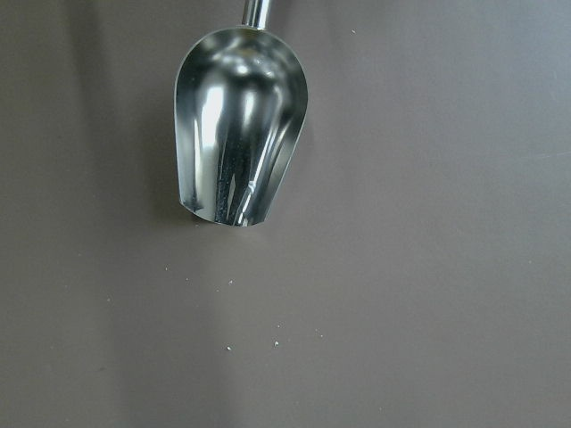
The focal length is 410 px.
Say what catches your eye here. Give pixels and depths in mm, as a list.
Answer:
- metal scoop (238, 133): 312 mm

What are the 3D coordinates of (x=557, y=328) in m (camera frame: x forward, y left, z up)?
(0.344, -0.226, -0.097)

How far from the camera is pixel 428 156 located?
33.8cm

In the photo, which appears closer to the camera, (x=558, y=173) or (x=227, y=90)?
(x=227, y=90)

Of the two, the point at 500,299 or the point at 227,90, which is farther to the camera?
the point at 500,299

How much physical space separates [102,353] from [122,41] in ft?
0.838

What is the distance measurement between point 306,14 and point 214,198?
0.166 metres

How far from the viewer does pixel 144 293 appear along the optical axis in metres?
0.339

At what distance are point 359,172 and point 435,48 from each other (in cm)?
11.8

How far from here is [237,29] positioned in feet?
0.942

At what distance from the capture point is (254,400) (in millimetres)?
342

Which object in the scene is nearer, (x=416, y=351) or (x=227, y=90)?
(x=227, y=90)

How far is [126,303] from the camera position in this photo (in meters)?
0.339

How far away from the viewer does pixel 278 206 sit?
1.109ft

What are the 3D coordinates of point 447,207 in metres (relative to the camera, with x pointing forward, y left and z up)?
(0.340, -0.132, 0.004)

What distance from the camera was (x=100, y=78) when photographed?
333 millimetres

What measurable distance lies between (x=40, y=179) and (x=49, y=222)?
0.116ft

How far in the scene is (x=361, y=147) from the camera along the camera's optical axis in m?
0.337
